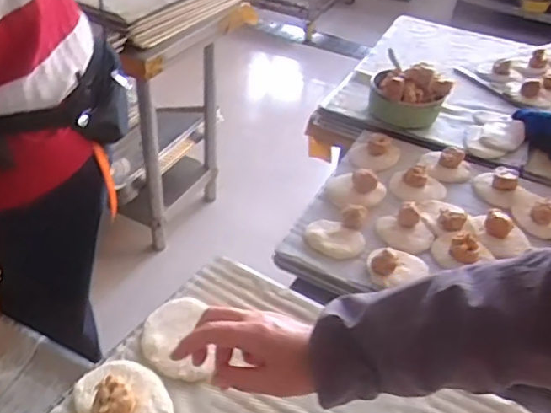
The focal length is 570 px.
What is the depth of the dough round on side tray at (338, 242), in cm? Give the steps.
Opposite edges: (305, 227), (362, 252)
Real span: about 9.4 cm
Span in pixels = sqrt((362 - 305)^2 + (252 - 227)^2) = 62 px
Depth = focal length * real span / span in pixels = 570 * 9.4 / 62 = 86.4 cm
